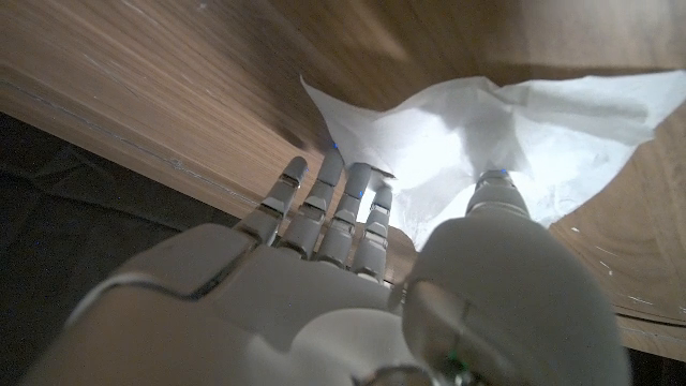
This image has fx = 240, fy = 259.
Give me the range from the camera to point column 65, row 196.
48.6 cm from the camera.
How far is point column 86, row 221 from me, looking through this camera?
49.6 cm, roughly.
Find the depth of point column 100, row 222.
Point column 100, row 222 sits about 50.7 cm away.
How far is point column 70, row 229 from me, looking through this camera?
Depth: 48.1 cm.
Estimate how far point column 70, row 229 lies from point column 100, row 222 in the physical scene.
4.4 cm
